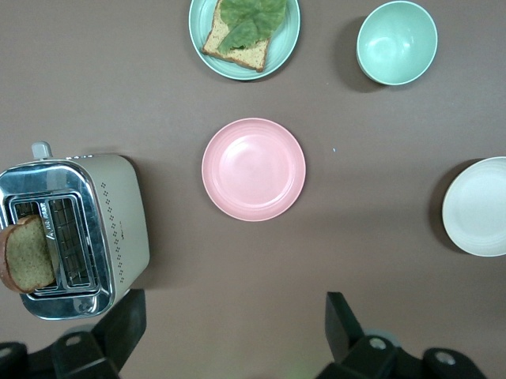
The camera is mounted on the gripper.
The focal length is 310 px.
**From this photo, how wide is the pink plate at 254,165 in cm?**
around 19.9 centimeters

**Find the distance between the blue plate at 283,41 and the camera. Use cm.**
around 55.7 centimeters

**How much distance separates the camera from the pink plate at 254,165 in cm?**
around 60.8 centimeters

